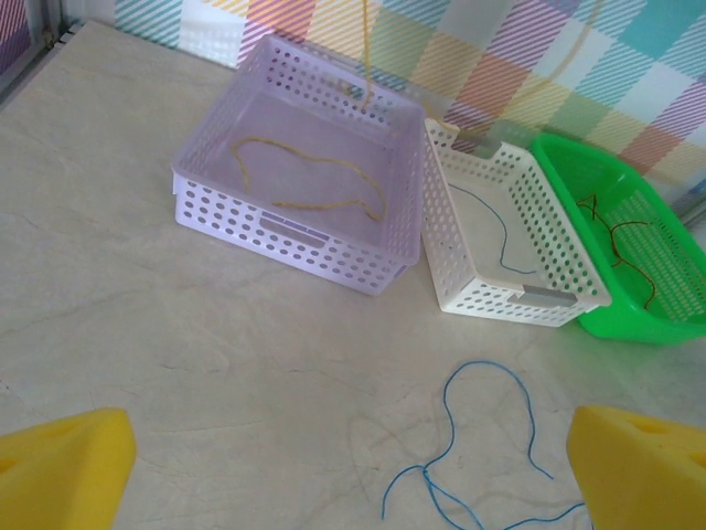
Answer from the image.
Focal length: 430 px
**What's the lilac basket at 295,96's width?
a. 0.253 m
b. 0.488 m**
a

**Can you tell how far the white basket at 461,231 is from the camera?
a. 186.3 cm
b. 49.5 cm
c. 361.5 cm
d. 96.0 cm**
b

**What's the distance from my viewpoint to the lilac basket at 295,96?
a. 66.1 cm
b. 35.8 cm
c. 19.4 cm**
a

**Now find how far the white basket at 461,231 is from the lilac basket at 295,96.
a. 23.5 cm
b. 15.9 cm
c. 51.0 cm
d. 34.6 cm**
d

